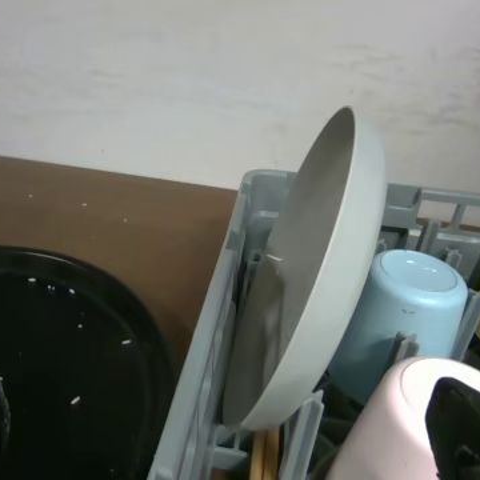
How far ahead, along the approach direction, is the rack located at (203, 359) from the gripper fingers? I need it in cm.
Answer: 8 cm in the pointing direction.
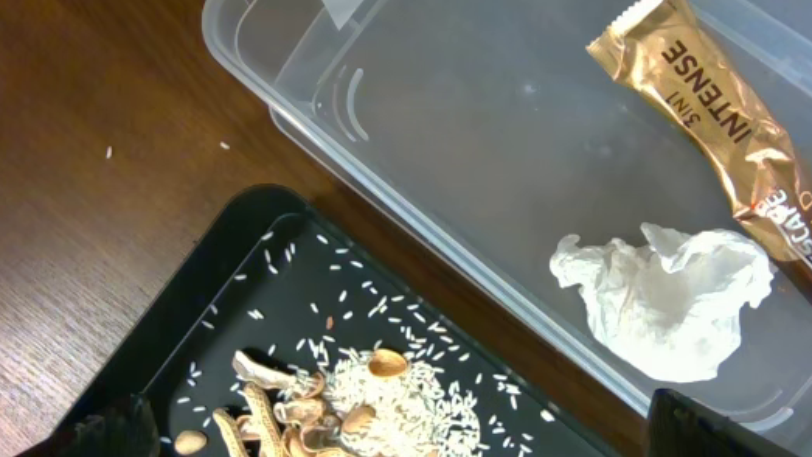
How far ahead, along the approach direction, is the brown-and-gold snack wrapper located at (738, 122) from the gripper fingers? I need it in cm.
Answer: 16 cm in the pointing direction.
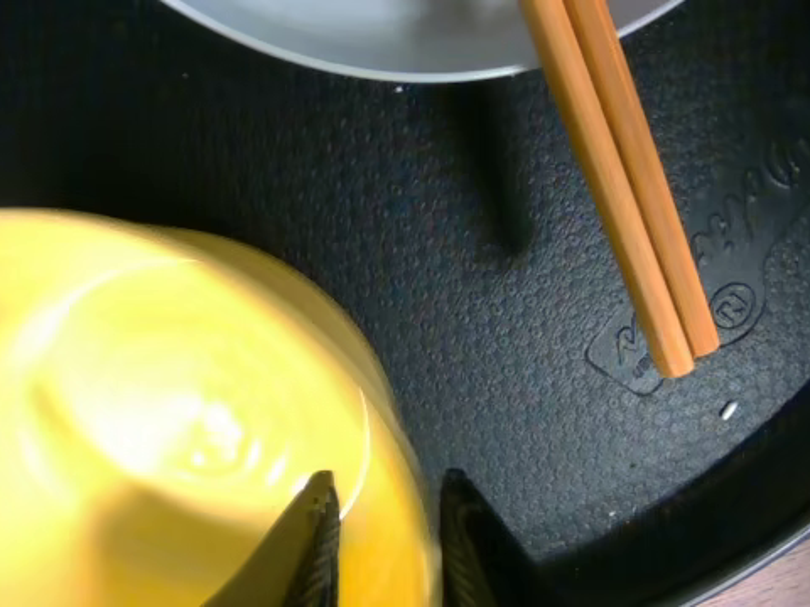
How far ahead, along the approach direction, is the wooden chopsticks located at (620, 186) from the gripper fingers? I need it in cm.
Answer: 4 cm in the pointing direction.
